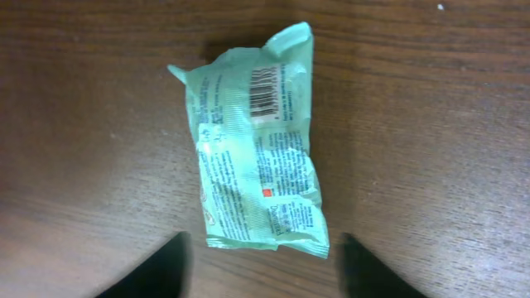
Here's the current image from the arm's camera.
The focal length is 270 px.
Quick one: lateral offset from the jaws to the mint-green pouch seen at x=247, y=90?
Left 7mm.

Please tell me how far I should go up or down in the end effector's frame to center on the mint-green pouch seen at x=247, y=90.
Up 45mm.

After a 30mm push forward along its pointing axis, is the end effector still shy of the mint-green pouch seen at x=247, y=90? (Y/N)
Y.

